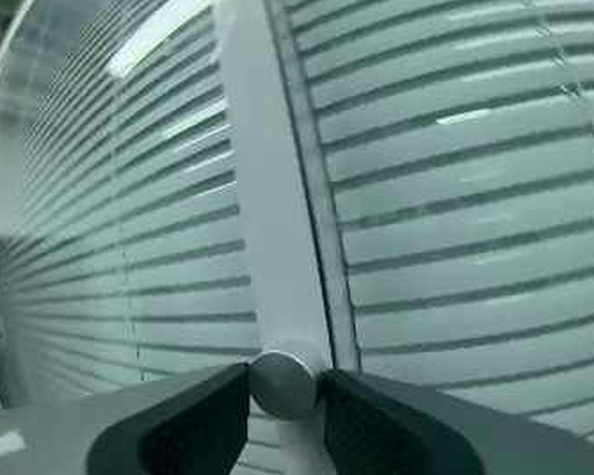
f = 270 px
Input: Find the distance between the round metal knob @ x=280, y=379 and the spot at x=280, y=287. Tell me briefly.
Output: The distance is about 3.9 centimeters.
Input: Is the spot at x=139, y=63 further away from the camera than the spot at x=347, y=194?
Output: yes
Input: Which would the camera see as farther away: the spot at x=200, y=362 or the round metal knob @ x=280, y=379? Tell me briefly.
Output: The spot at x=200, y=362, it's more distant.
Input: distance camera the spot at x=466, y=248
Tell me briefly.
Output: Depth: 11.2 centimeters.
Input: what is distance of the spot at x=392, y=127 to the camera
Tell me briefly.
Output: The camera is 12.6 centimeters from the spot at x=392, y=127.
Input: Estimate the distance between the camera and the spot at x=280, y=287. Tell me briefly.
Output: Roughly 11.7 centimeters.
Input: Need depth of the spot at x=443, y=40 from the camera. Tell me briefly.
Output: I'd estimate 11.3 centimeters.
